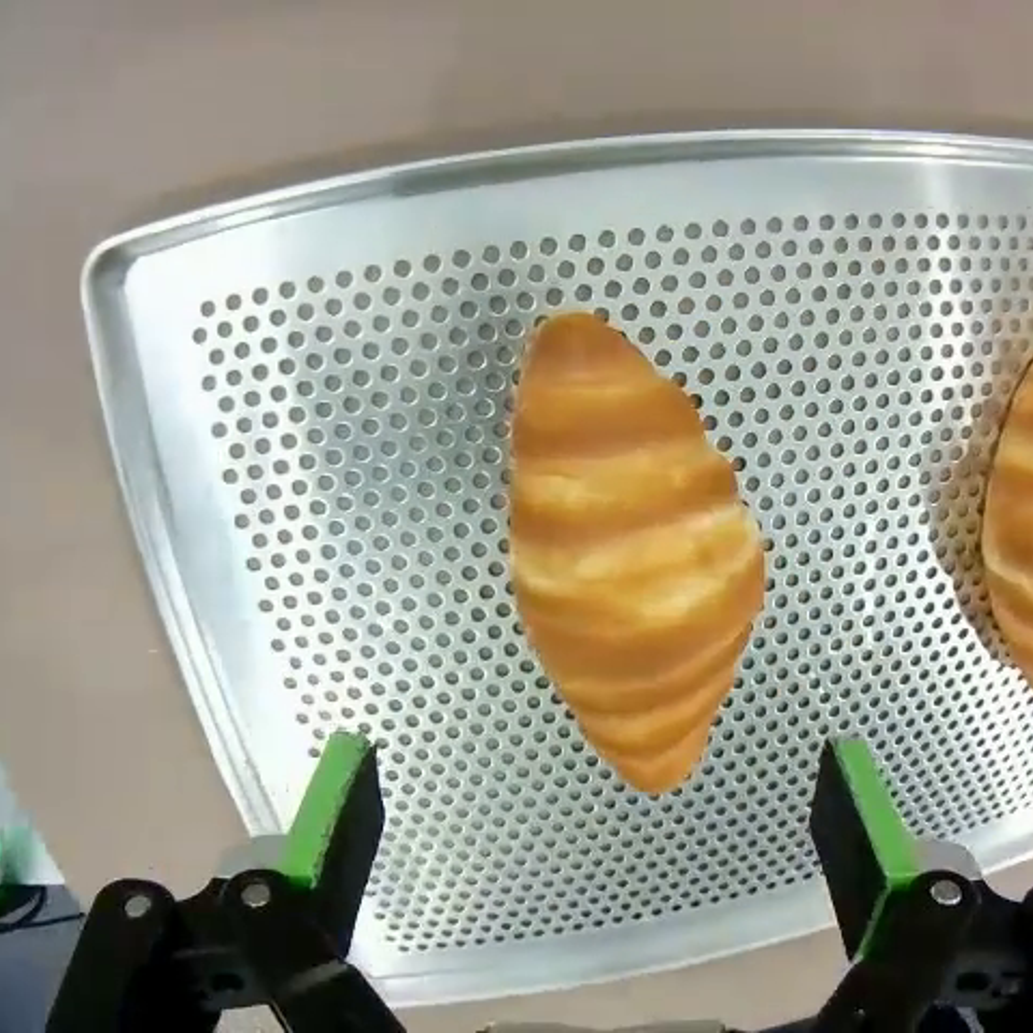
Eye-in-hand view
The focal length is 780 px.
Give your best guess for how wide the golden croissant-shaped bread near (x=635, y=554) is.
Maybe 2.6 in.
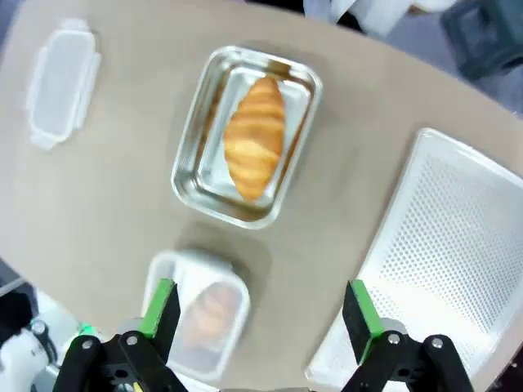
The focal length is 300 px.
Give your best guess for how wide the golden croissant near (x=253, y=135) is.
Maybe 2.6 in.
